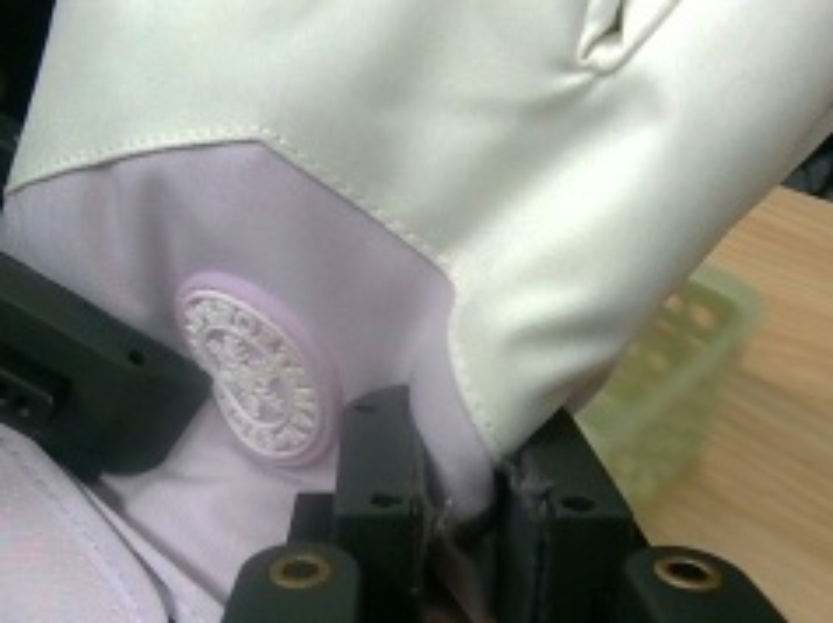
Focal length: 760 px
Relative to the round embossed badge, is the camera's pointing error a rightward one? yes
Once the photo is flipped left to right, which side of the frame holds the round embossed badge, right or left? right
